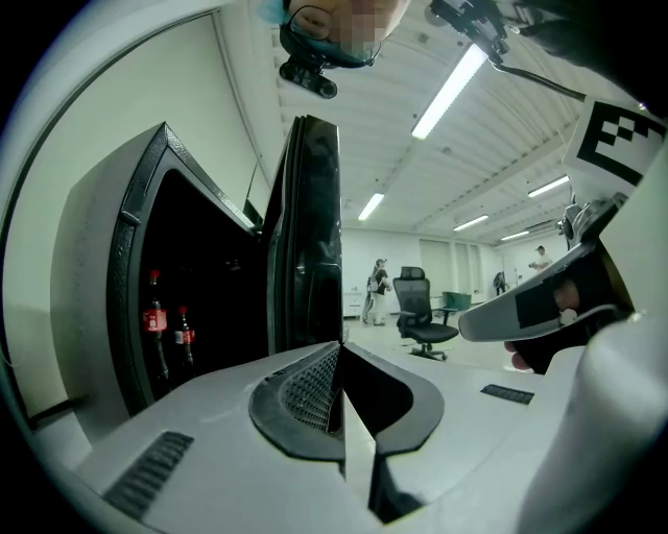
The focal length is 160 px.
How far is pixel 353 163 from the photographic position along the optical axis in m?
2.327

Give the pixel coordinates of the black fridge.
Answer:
(137, 271)

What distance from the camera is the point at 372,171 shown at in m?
2.501

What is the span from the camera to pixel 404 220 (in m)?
4.470

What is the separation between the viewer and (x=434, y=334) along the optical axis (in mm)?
1246

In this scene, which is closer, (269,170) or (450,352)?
(450,352)

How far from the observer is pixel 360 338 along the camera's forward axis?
2.503 metres

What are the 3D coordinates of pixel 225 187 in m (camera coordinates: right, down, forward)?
(-1.027, -0.743, 1.216)

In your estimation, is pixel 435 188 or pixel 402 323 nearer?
pixel 402 323

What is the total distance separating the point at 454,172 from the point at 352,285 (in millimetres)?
3488

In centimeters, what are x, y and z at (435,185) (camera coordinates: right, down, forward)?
(202.4, -164.1, 266.6)

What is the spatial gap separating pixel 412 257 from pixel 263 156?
4.649 m

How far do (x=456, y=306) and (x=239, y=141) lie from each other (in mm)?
6101

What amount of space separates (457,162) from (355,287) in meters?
3.616

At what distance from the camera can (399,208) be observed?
3.766 m

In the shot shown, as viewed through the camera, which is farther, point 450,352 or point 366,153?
point 366,153

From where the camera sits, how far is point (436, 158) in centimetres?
197.0

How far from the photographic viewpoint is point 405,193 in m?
3.099
